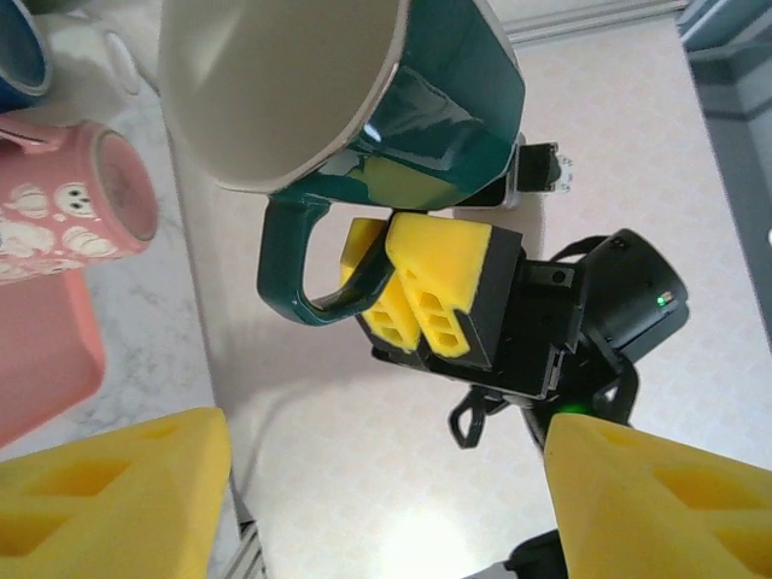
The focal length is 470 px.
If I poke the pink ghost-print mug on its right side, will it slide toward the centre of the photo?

No.

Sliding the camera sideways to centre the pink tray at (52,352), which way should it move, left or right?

Left.

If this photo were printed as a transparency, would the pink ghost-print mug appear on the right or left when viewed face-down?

Right.

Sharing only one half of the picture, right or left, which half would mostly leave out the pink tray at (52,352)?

Right.

